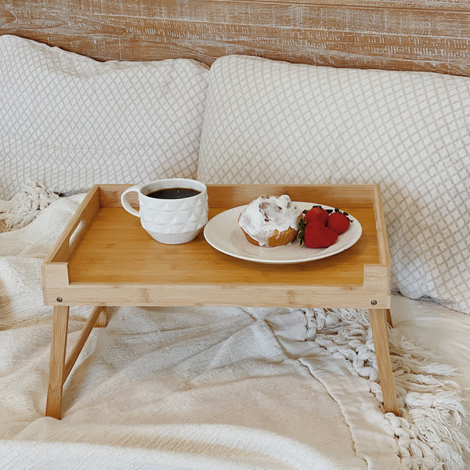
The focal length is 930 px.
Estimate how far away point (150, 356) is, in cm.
145.6
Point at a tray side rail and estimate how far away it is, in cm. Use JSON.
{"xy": [68, 242], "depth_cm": 133.1}
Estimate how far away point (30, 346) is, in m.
1.477
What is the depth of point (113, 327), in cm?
154.9
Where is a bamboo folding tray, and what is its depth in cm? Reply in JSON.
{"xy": [205, 270], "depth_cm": 130.0}
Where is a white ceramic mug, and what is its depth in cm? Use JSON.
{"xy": [170, 210], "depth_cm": 132.8}
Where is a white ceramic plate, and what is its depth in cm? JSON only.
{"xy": [277, 255], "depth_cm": 132.4}
